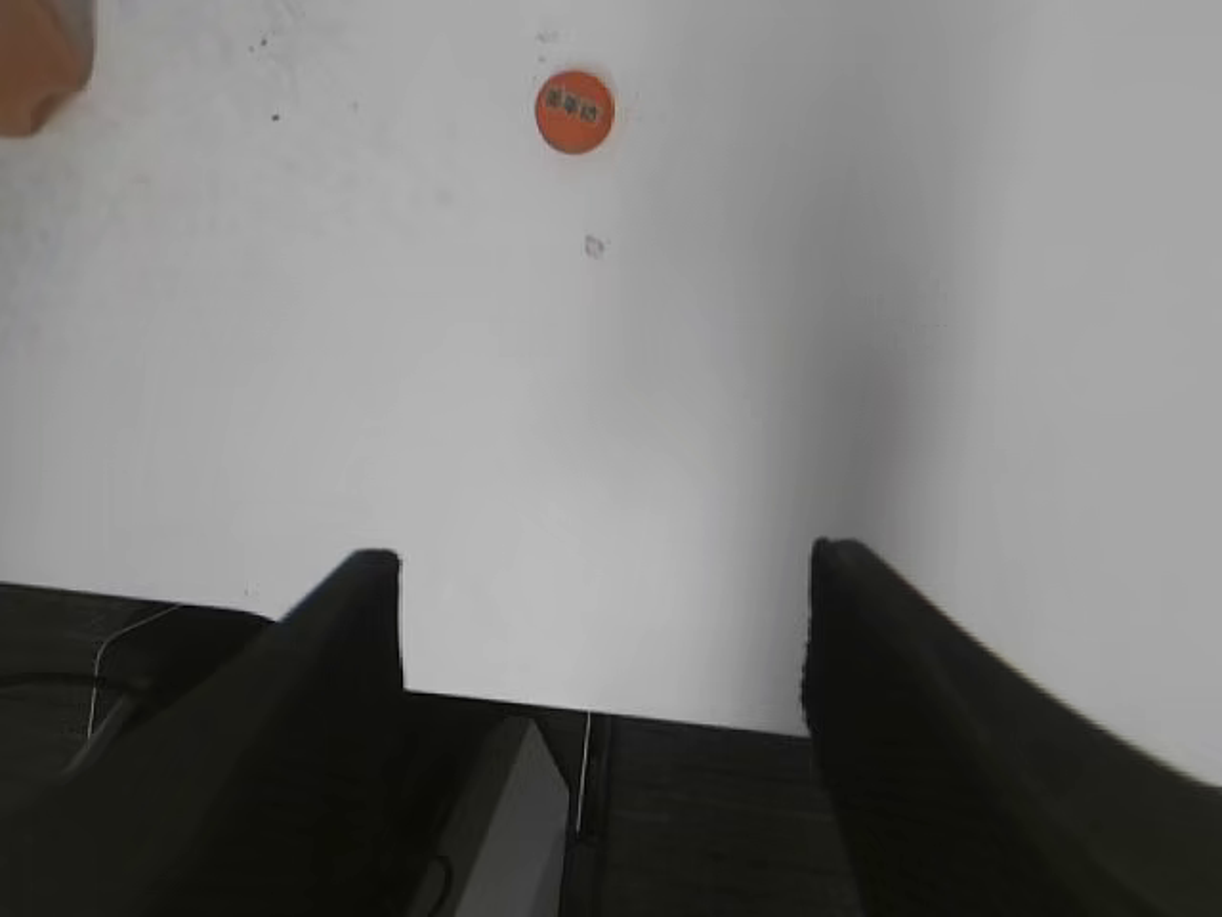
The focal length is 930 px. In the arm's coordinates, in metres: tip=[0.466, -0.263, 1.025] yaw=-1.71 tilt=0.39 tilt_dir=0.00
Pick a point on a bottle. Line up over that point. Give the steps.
Bottle: pixel (44, 33)
Going straight down, the gripper lands at: (630, 466)
Gap right in the picture ≈ -0.213 m
Gap up in the picture ≈ 0.160 m
Picture right, in the arm's axes = (cos(yaw), sin(yaw)) = (cos(-1.71), sin(-1.71)) = (-0.139, -0.990)
Picture up, in the arm's axes = (-sin(yaw), cos(yaw)) = (0.990, -0.139)
Move = gap right × picture right + gap up × picture up = -0.213 × (-0.139, -0.990) + 0.160 × (0.990, -0.139) = (0.188, 0.189) m
New position = tip + move = (0.466, -0.263) + (0.188, 0.189) = (0.654, -0.074) m
Distance to move = √(0.188² + 0.189²) = 0.267 m
Lined up before the move (within 0.02 m)? 0.267 ≥ 0.02, so no
